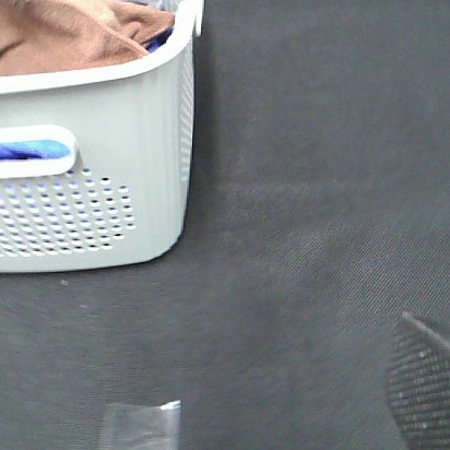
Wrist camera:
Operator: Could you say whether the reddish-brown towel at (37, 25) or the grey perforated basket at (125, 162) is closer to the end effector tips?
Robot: the grey perforated basket
